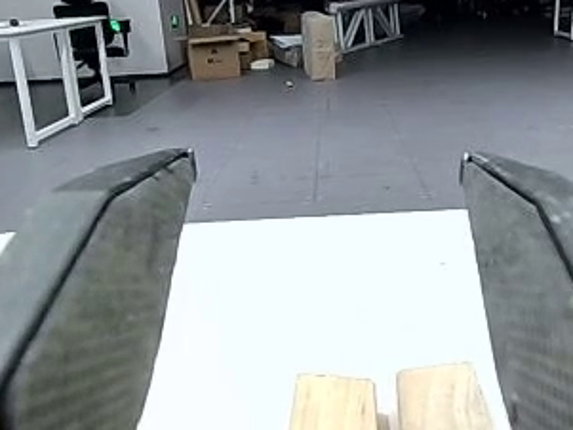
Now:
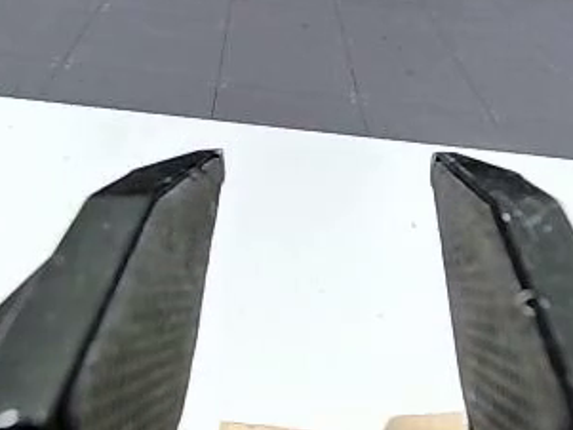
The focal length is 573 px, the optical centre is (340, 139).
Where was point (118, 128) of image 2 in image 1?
[191, 230]
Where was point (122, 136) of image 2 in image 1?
[193, 234]
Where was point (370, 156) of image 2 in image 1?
[399, 221]
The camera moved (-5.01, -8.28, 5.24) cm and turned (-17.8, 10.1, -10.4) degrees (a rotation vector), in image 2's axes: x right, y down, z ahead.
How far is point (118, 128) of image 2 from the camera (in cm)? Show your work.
Same point in image 1: (191, 230)
Lens distortion: small
Corrected for the turn = (191, 230) rotated by (17.8, -10.1, 10.4) degrees = (77, 11)
Disparity in y = 11 - 128 = -117 px
Pixels from centre = 11 - 139 = -128 px
Depth = (focal length * move down - pixels from centre * move ahead) / disparity = (573 * (-8.28) - (-128) * 5.24) / (-117) = (-4744.44 - (-670.72)) / (-117) = -4073.72 / (-117) = 34.8 cm
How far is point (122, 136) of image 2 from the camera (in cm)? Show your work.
Same point in image 1: (193, 234)
Lens distortion: small
Corrected for the turn = (193, 234) rotated by (17.8, -10.1, 10.4) degrees = (78, 15)
Disparity in y = 15 - 136 = -121 px
Pixels from centre = 15 - 139 = -124 px
Depth = (focal length * move down - pixels from centre * move ahead) / disparity = (573 * (-8.28) - (-124) * 5.24) / (-121) = (-4744.44 - (-649.76)) / (-121) = -4094.68 / (-121) = 33.8 cm
